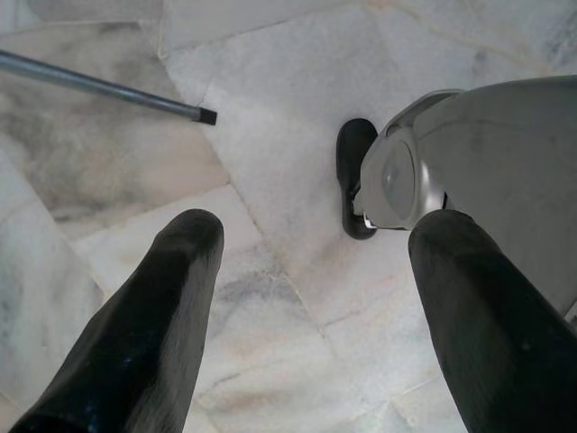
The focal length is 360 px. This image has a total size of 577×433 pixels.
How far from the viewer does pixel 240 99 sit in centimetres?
55.8

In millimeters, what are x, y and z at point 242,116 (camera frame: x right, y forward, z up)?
(-74, 562, 155)

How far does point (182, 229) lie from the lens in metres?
0.089

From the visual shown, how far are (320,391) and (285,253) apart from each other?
0.847ft

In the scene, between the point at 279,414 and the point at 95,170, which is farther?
the point at 279,414

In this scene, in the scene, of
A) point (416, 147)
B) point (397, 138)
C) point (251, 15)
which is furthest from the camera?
point (251, 15)

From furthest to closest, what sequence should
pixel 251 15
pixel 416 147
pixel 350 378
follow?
1. pixel 350 378
2. pixel 251 15
3. pixel 416 147

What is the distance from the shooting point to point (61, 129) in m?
0.569

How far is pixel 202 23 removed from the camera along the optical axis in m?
0.540

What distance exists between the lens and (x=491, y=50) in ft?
1.765

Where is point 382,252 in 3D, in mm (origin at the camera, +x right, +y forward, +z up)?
(150, 591, -57)

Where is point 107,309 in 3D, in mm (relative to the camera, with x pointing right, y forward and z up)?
(-32, 63, -16)

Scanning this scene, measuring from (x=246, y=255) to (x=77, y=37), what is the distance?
423mm

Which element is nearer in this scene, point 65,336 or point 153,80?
point 153,80

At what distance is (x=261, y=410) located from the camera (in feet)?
2.127

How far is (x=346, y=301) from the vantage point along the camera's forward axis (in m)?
0.608

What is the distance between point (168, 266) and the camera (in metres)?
0.071

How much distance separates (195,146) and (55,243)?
0.955 feet

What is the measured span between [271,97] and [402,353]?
47.4 cm

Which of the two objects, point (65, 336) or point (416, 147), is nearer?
point (416, 147)

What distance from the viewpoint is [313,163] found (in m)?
0.573

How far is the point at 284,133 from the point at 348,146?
10.1 centimetres

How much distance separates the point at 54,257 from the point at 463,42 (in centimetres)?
73.7
